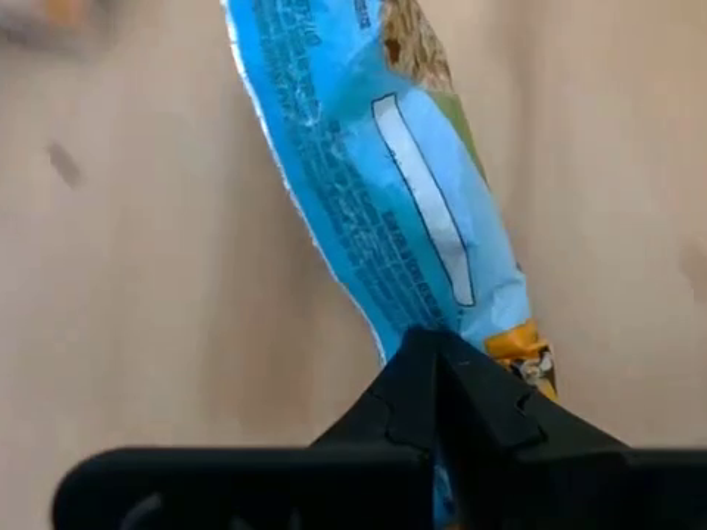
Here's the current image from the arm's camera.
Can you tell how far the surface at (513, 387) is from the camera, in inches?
2.9 in
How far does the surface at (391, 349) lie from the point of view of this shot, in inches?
4.0 in
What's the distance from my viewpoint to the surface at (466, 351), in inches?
3.6 in
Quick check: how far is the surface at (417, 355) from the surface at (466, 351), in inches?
0.4 in
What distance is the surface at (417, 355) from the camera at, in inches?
3.5 in
